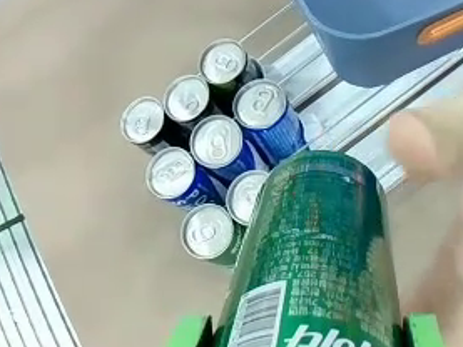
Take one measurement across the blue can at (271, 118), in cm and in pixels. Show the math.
True span ~ 4.8 cm
Opposite edges: (248, 134), (290, 106)
Apparent span = sqrt((290 - 248)**2 + (134 - 106)**2) = 50 px
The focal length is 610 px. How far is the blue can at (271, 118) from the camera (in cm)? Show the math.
Distance from the camera = focal length * true span / apparent span = 610 * 4.8 / 50 = 58.6 cm
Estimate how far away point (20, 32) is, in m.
0.984
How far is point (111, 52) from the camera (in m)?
0.895
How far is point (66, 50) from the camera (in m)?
0.932
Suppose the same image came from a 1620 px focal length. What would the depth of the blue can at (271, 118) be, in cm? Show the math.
Distance from the camera = focal length * true span / apparent span = 1620 * 4.8 / 50 = 155.5 cm
